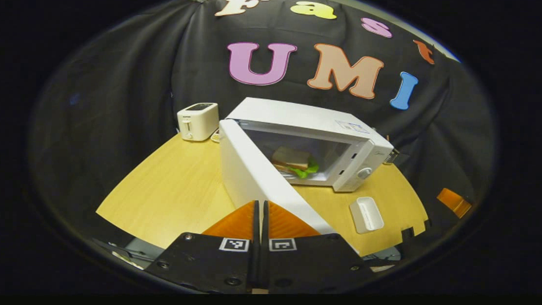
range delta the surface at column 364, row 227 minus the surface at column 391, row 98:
-27 centimeters
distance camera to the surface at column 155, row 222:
26 centimeters
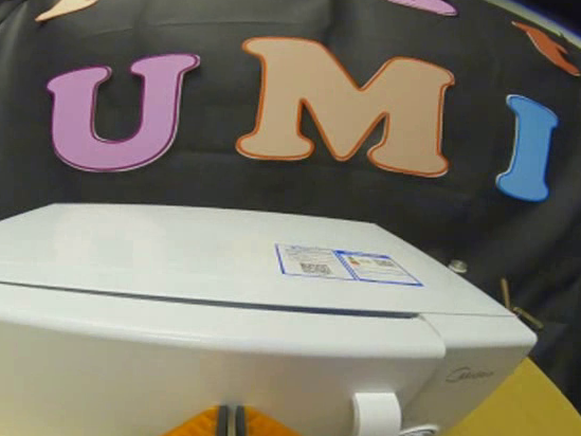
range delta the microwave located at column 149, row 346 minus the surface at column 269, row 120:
-45 centimeters
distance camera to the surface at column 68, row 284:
13 centimeters
